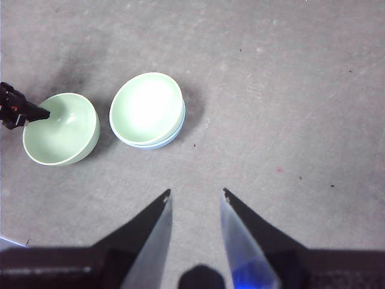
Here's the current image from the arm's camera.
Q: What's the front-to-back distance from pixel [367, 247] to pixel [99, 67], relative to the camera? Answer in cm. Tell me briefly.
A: The gap is 16.5 centimeters.
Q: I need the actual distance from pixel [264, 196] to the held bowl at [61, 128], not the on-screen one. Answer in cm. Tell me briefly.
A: I get 40.9 centimeters.
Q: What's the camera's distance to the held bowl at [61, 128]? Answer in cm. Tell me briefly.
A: I'd say 53.6 centimeters.
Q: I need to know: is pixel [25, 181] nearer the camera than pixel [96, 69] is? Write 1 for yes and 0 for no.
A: 1
